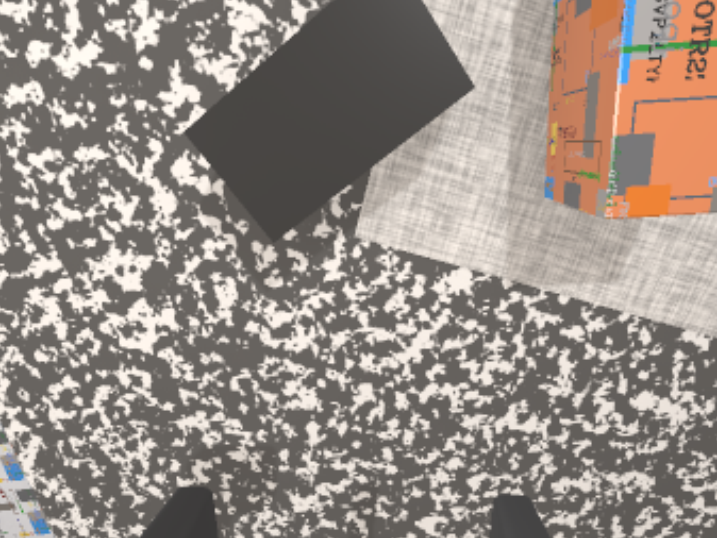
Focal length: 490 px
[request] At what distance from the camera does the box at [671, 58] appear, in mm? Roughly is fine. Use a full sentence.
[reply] The distance from the camera to the box at [671, 58] comes out to 171 mm.
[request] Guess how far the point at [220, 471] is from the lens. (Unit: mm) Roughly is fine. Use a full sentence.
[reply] The distance from the camera to the point at [220, 471] is 322 mm.
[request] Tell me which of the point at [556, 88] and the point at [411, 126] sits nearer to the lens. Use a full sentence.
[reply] When the point at [556, 88] and the point at [411, 126] are compared by distance to the camera, the closer is the point at [411, 126].
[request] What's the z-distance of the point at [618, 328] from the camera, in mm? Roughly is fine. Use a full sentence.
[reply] The camera is separated from the point at [618, 328] by 280 mm.
